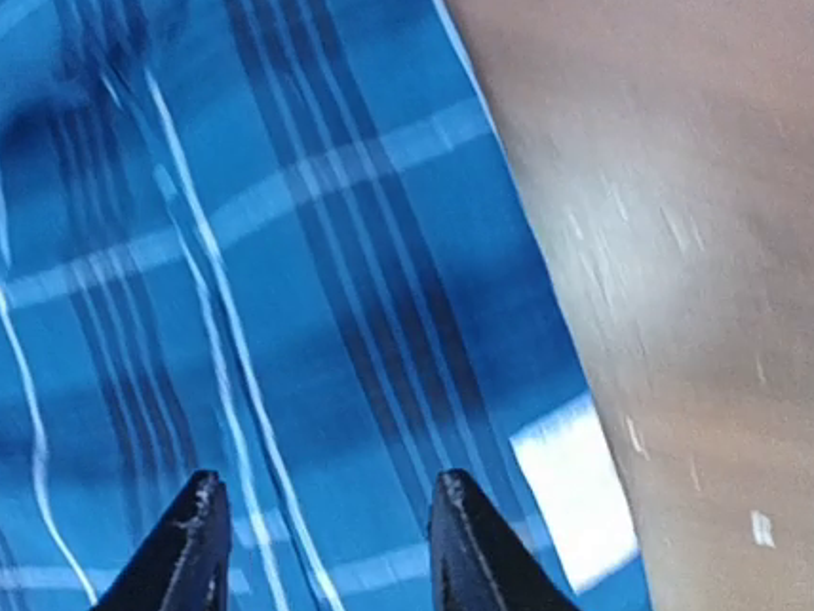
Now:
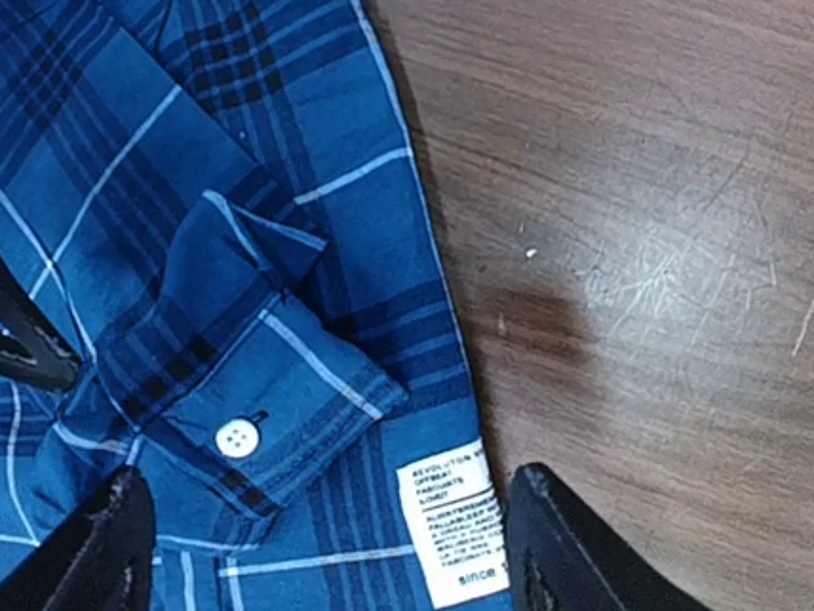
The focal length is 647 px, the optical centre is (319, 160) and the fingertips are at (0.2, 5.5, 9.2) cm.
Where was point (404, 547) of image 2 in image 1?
[529, 517]
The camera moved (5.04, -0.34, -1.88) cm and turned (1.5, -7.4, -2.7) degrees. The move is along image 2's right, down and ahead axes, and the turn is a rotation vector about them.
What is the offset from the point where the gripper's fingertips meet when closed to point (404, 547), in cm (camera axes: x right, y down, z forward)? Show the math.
Same point in image 1: (529, 517)
Lens distortion: too large to triangulate
Depth by eye: about 17.4 cm
Right of the camera: about 2.6 cm
Down from the camera: about 12.0 cm
Offset = (right, down, depth) - fingertips = (2.6, 12.0, 17.4) - (0.2, 5.5, 9.2) = (2.4, 6.5, 8.2) cm
Between the fingers? no
